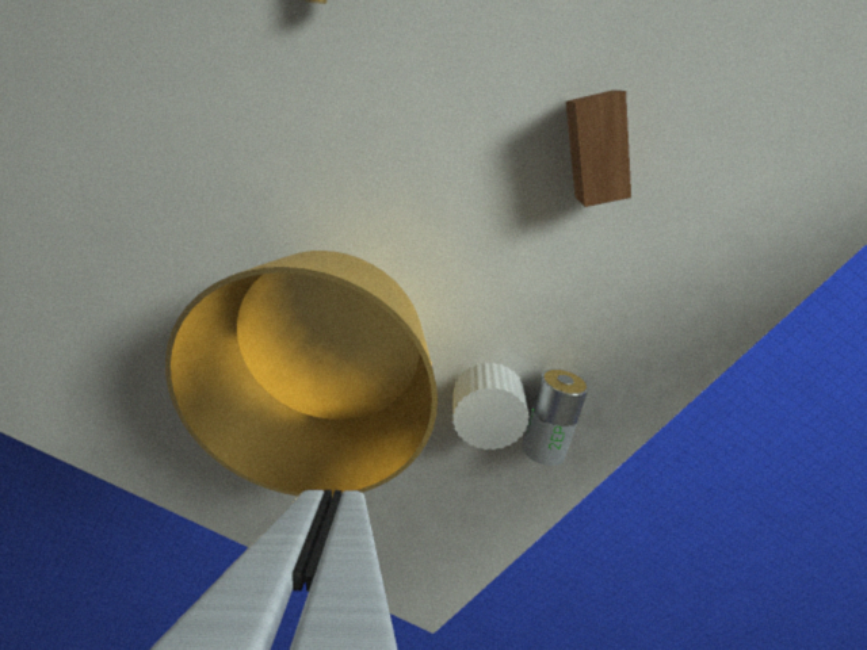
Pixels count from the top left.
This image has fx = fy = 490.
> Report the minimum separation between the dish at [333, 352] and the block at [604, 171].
Around 3.7 inches
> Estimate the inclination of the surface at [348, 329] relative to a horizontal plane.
Around 0 deg
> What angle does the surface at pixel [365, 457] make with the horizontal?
Around 79 deg
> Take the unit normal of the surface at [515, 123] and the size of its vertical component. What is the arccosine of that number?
Around 0 deg
